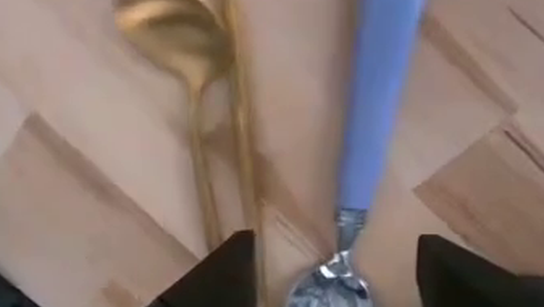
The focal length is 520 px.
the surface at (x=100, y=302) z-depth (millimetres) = 254
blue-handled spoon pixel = (x=376, y=67)
